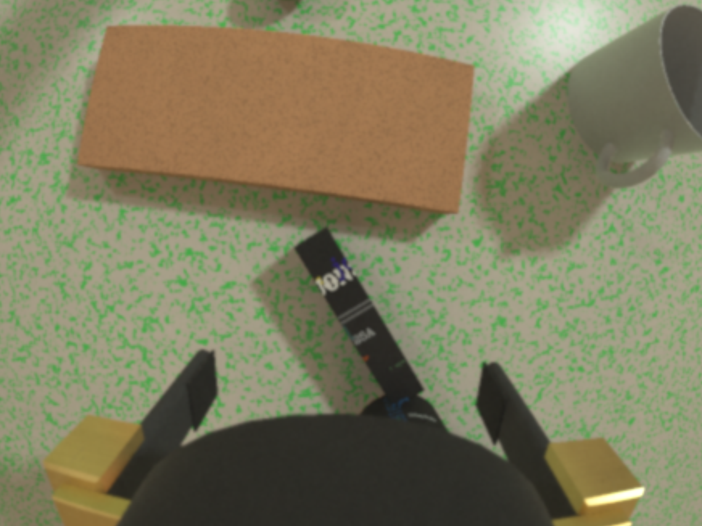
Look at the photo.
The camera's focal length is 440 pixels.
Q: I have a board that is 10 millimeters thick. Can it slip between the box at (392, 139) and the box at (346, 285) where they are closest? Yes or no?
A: Yes
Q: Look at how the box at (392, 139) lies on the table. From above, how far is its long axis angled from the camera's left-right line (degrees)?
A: 8
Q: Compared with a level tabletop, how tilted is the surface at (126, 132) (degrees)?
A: 0
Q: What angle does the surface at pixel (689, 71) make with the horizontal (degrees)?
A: 90
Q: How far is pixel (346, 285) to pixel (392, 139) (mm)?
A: 94
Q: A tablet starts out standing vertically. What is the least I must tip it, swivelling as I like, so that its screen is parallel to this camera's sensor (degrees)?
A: 83
